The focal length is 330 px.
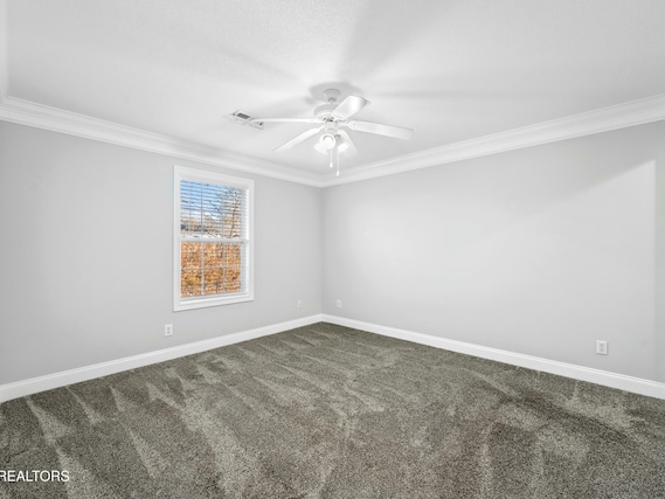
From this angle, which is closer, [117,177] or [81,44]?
[81,44]

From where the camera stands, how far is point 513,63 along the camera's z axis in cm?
220

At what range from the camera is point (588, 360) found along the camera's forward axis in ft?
10.1

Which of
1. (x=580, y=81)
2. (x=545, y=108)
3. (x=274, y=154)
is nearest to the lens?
(x=580, y=81)

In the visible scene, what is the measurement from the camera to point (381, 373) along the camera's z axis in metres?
3.29

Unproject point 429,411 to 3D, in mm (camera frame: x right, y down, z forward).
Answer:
(748, 1251, 2515)

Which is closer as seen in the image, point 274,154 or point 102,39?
point 102,39

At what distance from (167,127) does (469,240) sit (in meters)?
3.53

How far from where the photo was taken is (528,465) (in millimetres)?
1877

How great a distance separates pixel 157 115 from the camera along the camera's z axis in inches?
120

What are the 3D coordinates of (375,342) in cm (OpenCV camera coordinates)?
(57, 124, 433)

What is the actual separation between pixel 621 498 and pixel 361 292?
3.56 m

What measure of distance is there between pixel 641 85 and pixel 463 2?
1.89m

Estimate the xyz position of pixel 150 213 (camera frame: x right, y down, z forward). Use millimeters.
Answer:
(-1979, -394, 3600)

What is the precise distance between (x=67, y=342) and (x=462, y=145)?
4524mm

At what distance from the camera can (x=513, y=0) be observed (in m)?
1.65

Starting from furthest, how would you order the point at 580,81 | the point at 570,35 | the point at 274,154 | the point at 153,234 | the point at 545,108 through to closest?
the point at 274,154 → the point at 153,234 → the point at 545,108 → the point at 580,81 → the point at 570,35

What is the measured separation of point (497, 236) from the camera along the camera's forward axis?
366 centimetres

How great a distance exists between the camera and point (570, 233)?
125 inches

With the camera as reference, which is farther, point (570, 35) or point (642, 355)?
point (642, 355)

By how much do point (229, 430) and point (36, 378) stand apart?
1953 millimetres

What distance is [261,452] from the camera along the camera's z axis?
2.02 metres

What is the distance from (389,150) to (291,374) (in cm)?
284
